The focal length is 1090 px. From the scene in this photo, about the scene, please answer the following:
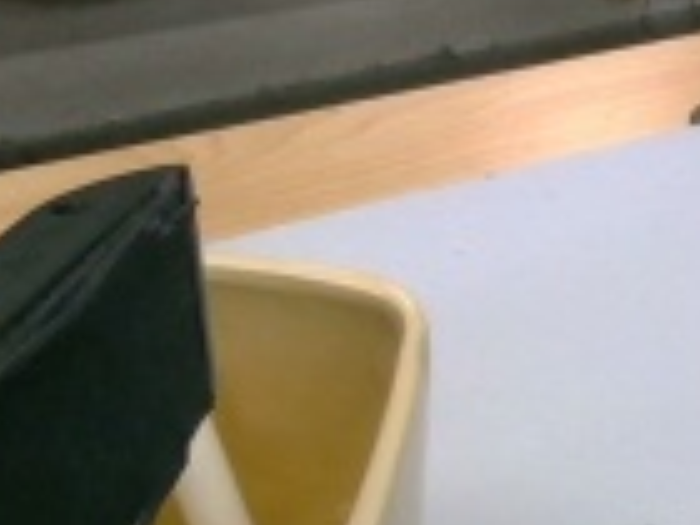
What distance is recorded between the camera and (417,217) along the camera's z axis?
1.442 feet

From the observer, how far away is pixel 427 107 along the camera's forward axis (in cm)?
52.5

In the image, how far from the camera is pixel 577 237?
429mm

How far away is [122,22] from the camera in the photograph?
5.566 ft

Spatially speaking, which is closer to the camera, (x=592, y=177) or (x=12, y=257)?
(x=12, y=257)

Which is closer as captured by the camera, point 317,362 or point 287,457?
point 317,362

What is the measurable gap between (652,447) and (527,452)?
4.2cm

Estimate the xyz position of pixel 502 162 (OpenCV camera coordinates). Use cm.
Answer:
(7.0, -4.5, 49.4)

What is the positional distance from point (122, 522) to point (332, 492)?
8.51 inches

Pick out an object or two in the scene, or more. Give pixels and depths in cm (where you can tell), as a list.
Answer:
- cup (287, 522): 30.9 cm
- stick (222, 517)

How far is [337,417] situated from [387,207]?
0.18 metres

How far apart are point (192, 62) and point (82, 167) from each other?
115.1cm

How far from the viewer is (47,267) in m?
0.08

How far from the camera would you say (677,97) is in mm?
532

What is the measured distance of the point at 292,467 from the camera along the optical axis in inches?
11.58

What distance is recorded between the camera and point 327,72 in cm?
159.3

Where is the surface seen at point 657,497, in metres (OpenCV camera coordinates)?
(0.097, 0.075, 0.341)

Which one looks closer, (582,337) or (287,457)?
(287,457)
